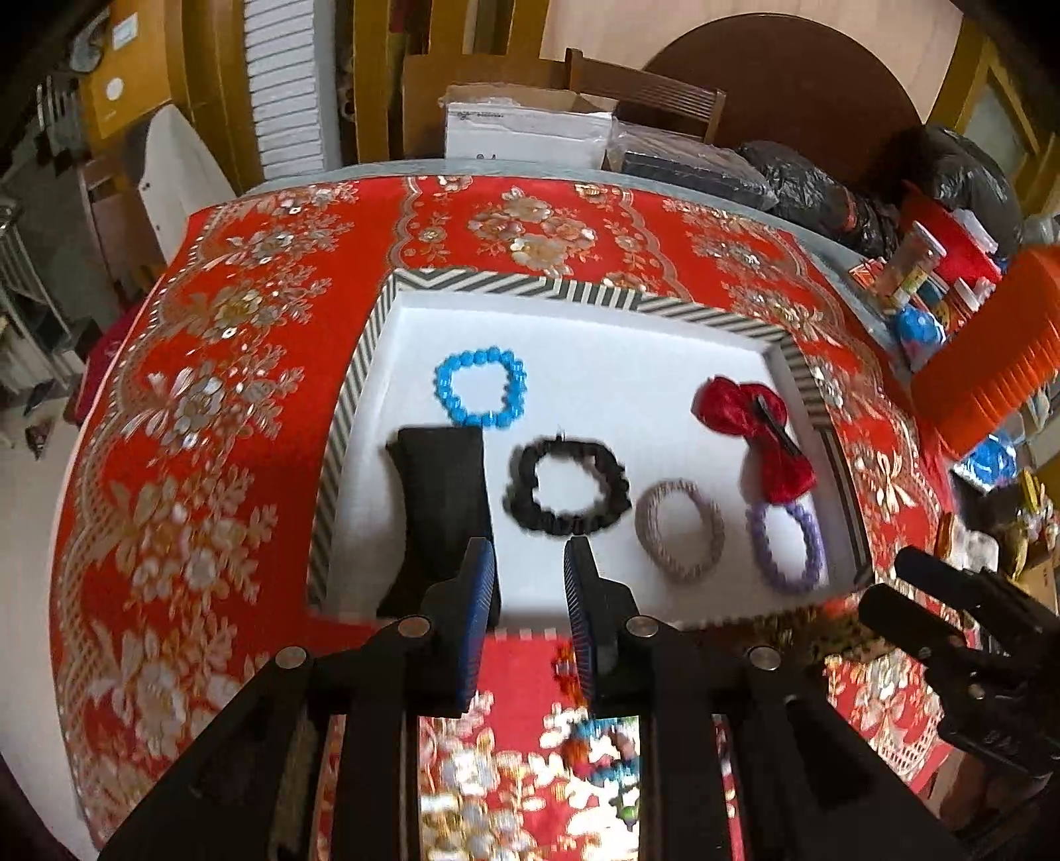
Question: If we want the red bow and the black scrunchie less likely to touch, which way should the red bow be nudged sideways in the picture, right or left?
Answer: right

Question: In this photo, which edge of the red bow faces toward the black scrunchie: left or right?
Answer: left

